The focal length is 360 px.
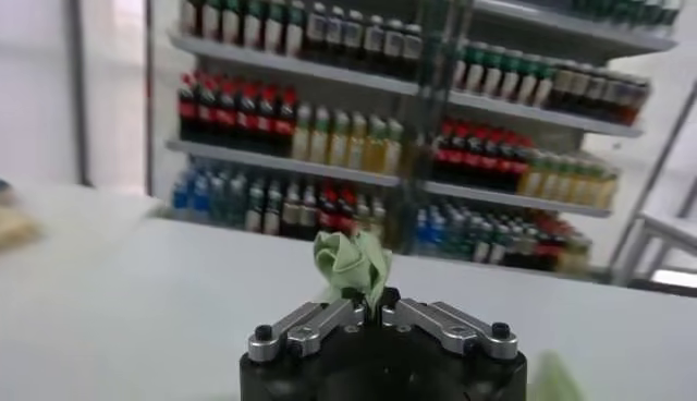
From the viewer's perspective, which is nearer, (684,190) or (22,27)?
(22,27)

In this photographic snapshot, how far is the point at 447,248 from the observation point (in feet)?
5.193

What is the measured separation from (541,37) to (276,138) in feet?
4.050

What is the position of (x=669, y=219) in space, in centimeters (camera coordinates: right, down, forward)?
(124.2, 5.1, 137.7)

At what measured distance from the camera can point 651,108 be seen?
4.876 ft

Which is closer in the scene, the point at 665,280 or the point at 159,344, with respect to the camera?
the point at 159,344

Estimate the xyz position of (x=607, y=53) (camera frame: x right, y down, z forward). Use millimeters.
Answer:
(1186, -697, 1630)

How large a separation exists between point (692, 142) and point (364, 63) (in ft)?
7.315

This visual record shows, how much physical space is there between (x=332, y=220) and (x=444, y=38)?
2.606ft

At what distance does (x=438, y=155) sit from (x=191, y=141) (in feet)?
3.147

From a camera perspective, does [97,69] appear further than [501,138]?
Yes

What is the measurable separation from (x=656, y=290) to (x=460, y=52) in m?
2.438

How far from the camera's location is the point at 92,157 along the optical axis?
2.057 metres

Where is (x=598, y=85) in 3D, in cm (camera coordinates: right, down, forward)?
(100.8, -48.6, 143.5)

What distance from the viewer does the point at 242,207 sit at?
1456mm

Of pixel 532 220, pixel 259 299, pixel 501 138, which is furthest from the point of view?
pixel 532 220

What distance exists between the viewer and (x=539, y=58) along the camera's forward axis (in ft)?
4.588

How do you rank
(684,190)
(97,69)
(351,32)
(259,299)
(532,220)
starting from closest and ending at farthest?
(259,299)
(351,32)
(532,220)
(97,69)
(684,190)

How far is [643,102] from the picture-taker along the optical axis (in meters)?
1.463

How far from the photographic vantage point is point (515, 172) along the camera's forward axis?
1.511 meters

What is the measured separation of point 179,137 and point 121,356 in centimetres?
115.6

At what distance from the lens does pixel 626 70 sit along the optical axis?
5.312ft

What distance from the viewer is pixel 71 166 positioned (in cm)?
196.4
